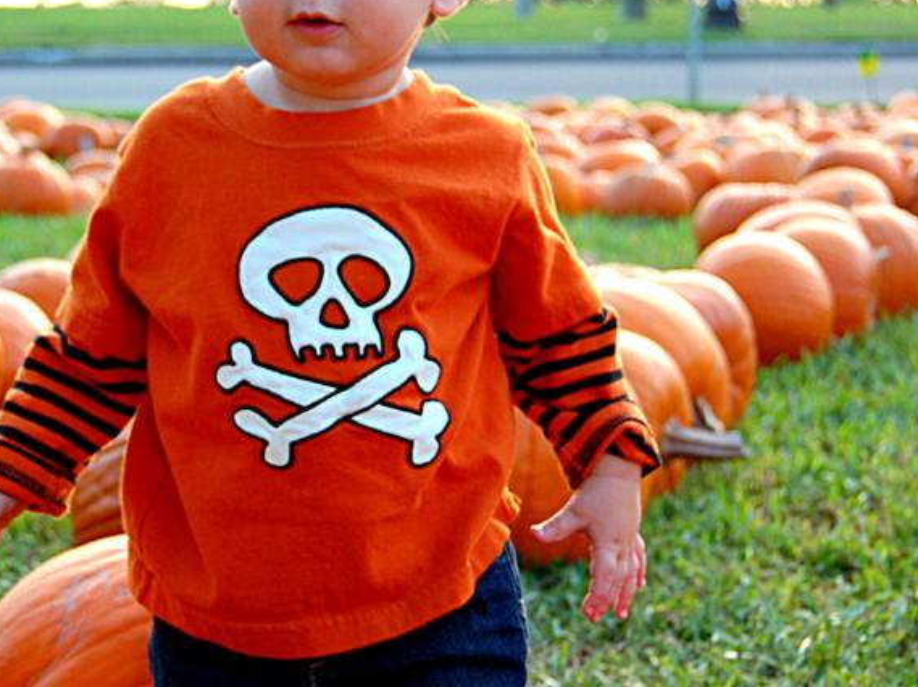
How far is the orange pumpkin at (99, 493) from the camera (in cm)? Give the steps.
Endpoints: (122, 431), (115, 535)
Physical size ≈ 20.9 cm
Size in pixels = sqrt((122 - 115)^2 + (535 - 431)^2) = 104 px
Focal length ≈ 1890 px
Distance = focal length * physical size / size in pixels = 1890 * 20.9 / 104 = 379.8 cm
